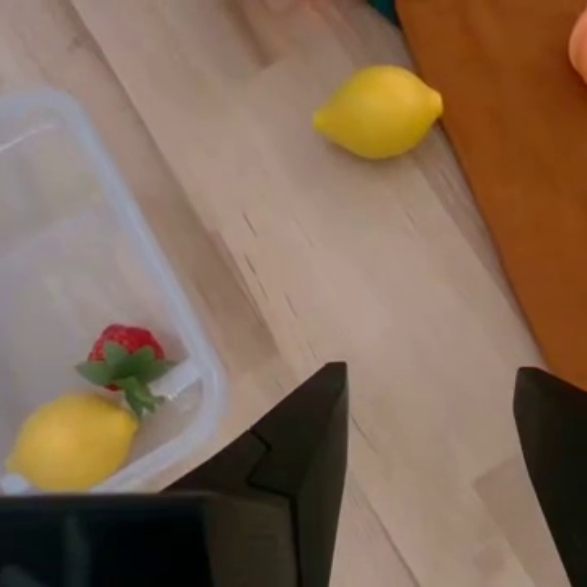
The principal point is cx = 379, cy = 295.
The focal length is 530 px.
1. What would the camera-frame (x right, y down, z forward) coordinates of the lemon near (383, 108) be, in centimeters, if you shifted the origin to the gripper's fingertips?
[-0.6, -10.7, 13.9]
